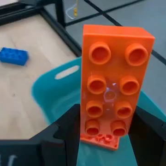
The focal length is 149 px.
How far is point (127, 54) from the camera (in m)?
0.065
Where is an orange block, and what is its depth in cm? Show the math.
Pixel: (115, 99)
Endpoints: (81, 86), (140, 89)
Apparent span = √((140 - 81)² + (89 - 86)²) = 59 px
Actual span ≈ 3.0 cm
Distance = focal length × actual span / apparent span = 149 × 3.0 / 59 = 7.6 cm
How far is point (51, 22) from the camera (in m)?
0.431
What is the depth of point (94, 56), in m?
0.067
